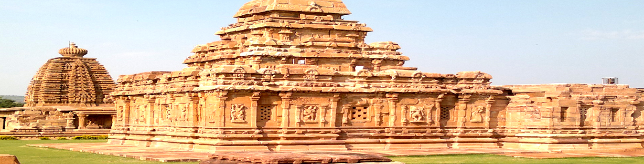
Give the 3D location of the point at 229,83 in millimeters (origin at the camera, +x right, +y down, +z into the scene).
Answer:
(-2648, 52, 26010)

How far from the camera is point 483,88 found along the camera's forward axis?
30487 millimetres

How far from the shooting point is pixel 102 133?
42501 millimetres

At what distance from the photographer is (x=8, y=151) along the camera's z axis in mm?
26584

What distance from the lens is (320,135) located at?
27526 millimetres

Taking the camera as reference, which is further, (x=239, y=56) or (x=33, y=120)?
(x=33, y=120)

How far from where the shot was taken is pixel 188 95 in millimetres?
27166

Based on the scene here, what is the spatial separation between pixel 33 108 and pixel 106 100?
4571 millimetres

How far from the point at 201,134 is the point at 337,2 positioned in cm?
812

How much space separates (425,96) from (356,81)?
255cm

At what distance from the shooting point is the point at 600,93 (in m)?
30.5

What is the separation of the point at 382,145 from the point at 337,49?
3748 mm

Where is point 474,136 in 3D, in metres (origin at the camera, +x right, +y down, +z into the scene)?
(5.06, 1.82, 30.38)

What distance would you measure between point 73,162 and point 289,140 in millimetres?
7804

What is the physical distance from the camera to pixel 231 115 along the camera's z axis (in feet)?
85.7

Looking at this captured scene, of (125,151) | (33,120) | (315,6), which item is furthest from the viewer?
(33,120)

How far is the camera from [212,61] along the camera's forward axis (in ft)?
98.7

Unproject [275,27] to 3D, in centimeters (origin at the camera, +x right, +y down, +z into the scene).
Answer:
(-151, -178, 2953)

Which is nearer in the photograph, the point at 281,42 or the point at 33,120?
the point at 281,42

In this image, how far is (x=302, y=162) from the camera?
10.3 metres

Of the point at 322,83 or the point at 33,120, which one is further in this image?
the point at 33,120

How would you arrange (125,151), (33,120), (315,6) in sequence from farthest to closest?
(33,120) → (315,6) → (125,151)

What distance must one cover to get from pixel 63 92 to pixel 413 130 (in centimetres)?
2721
